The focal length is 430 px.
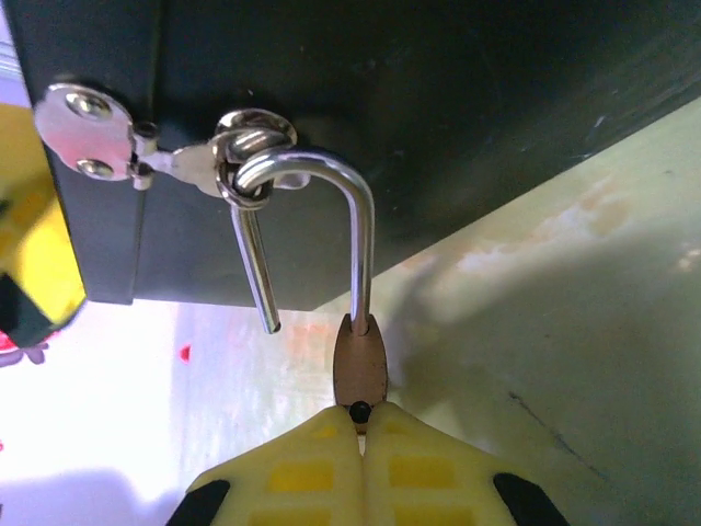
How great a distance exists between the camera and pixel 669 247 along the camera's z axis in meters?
0.063

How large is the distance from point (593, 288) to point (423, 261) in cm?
5.1

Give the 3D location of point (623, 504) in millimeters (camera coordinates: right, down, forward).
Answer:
(41, 37, 64)

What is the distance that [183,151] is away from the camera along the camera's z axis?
0.067m

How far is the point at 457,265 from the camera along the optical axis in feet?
0.347

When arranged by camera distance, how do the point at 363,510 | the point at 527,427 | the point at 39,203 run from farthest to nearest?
the point at 39,203 > the point at 527,427 > the point at 363,510

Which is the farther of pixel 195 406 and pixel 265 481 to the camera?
pixel 195 406

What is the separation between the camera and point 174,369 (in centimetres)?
61.5

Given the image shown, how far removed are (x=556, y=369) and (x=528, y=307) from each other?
1.3 cm

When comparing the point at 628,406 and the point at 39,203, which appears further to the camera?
the point at 39,203

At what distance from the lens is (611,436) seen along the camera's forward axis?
6.7cm

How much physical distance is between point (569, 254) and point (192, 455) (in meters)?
0.464

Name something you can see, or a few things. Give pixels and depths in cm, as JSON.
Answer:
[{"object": "painted box", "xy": [438, 110], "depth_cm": 6.3}, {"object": "metal latch", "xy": [142, 164], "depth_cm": 7.1}, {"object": "small dark key", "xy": [359, 411], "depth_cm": 9.1}, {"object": "brass padlock", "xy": [359, 367], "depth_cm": 9.9}]

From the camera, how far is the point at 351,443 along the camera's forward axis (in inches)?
2.93

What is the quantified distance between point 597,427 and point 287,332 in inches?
6.39

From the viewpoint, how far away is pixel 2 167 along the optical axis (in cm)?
10.1

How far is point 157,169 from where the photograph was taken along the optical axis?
71 mm

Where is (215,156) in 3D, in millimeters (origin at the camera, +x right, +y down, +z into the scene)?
(-22, -17, 67)
